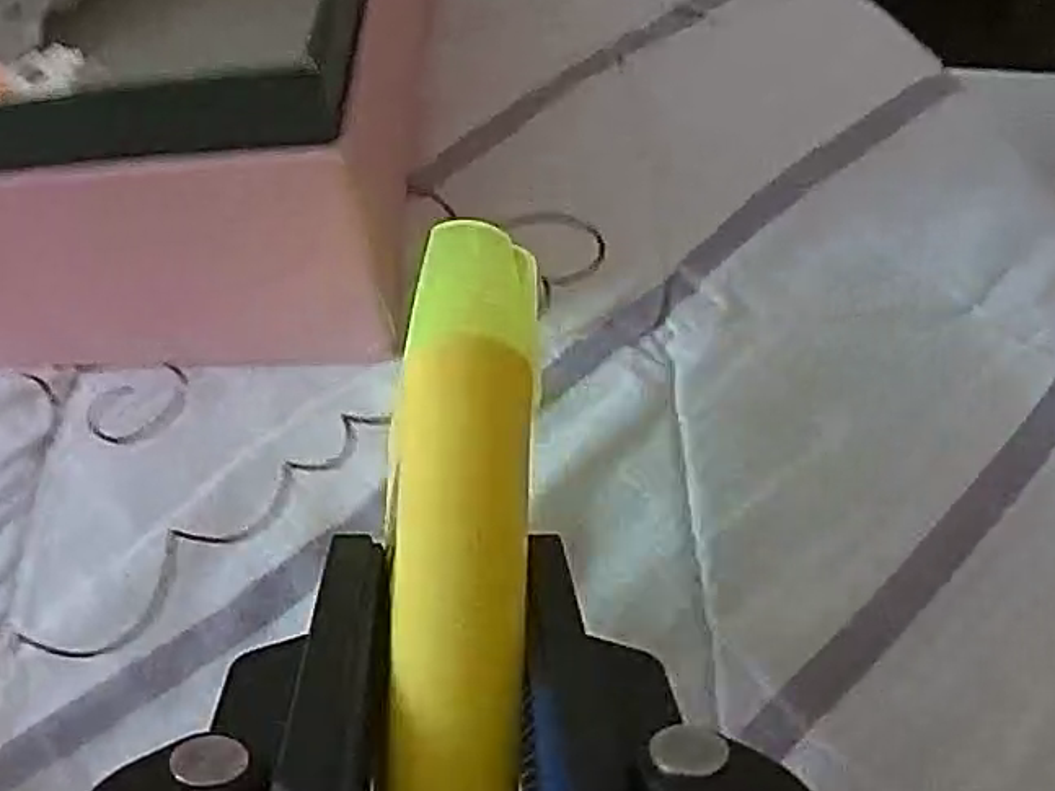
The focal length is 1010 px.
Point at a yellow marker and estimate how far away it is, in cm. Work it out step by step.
Position in the image: (470, 351)
Edges: (391, 613), (523, 619)
Span in the image = sqrt((523 - 391)^2 + (619 - 613)^2) = 132 px
True span ≈ 1.3 cm
Depth = focal length * true span / span in the image = 1010 * 1.3 / 132 = 9.9 cm
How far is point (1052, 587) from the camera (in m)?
0.127
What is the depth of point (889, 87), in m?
0.212
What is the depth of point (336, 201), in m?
0.149
